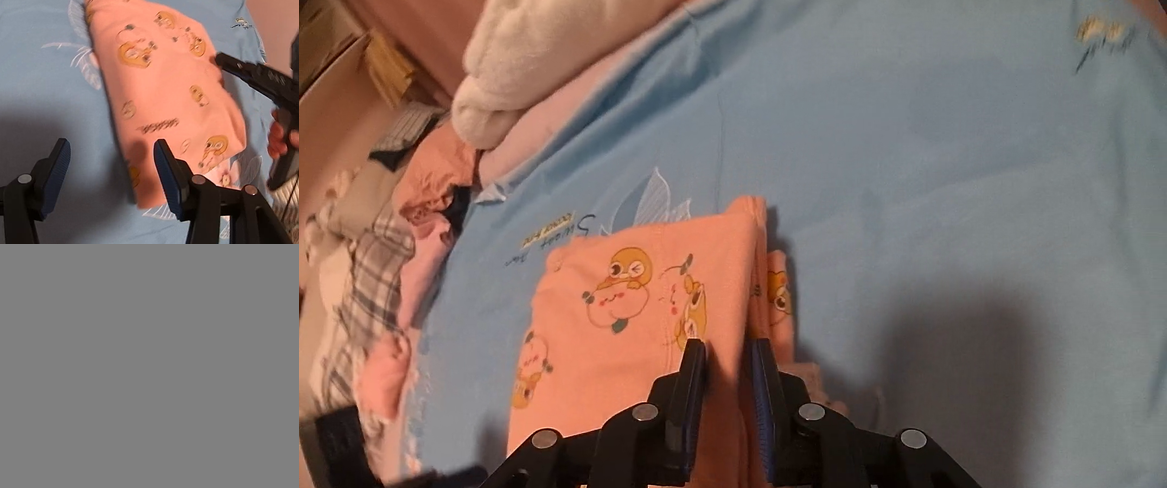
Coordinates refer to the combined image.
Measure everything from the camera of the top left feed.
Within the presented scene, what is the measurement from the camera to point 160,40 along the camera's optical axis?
18.4 cm

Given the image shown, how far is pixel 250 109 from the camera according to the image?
350mm

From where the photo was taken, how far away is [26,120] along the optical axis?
0.122 metres

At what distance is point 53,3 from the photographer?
0.164 m

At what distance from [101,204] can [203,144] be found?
0.107 meters

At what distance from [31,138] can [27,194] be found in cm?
7.3

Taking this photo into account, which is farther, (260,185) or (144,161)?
(260,185)

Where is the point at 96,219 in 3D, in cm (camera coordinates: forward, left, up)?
(13.2, 3.9, -8.0)

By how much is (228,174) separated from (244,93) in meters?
0.191

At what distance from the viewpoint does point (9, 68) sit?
12.1cm

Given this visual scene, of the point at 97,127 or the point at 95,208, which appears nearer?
the point at 95,208

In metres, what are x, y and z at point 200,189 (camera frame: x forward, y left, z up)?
(0.078, -0.023, -0.030)

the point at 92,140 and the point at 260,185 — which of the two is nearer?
the point at 92,140

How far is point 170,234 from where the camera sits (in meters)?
0.164

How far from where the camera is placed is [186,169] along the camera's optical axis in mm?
92

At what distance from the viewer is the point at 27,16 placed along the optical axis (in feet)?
0.463

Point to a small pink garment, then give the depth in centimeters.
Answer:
[163,86], 16.7 centimeters
